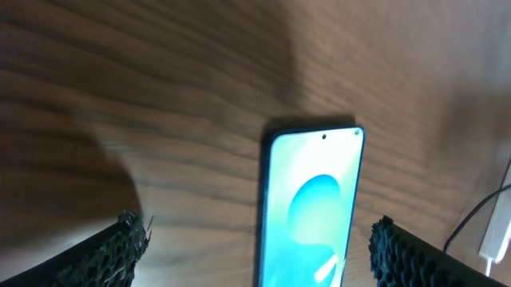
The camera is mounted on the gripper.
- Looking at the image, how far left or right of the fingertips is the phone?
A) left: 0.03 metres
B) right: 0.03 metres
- B) right: 0.03 metres
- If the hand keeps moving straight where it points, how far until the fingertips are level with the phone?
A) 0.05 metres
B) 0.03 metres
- A) 0.05 metres
